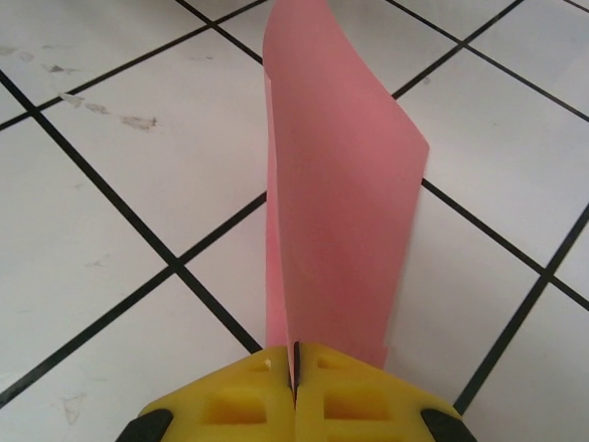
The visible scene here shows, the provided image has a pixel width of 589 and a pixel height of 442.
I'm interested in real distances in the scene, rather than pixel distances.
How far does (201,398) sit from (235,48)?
0.599ft

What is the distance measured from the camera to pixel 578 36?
243 mm

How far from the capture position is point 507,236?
16.3 cm

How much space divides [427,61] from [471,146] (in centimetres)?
6.0

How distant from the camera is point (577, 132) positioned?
0.199 meters

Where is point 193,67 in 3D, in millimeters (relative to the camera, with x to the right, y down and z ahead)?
(-49, -75, 194)

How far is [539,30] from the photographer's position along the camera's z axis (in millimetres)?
243

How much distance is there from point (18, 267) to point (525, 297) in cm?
18.3

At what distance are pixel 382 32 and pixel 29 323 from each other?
218mm

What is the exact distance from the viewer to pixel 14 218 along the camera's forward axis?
143 millimetres

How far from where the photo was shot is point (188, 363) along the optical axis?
12.5cm

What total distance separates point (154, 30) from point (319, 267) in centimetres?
15.7

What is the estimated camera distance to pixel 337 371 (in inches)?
3.01

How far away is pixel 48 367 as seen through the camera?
119 millimetres

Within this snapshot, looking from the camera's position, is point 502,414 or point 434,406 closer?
point 434,406

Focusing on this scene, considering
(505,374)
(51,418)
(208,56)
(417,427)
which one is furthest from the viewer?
(208,56)

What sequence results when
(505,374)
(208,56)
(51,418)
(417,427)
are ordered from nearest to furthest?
(417,427)
(51,418)
(505,374)
(208,56)

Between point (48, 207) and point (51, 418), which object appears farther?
point (48, 207)

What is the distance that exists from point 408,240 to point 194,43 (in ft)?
0.477

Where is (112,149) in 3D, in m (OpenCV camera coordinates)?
(-0.076, -0.030, 0.164)

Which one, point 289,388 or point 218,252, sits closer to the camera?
point 289,388

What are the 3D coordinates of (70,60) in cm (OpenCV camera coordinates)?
(-10.8, -7.7, 18.8)

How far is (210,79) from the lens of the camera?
0.191 meters
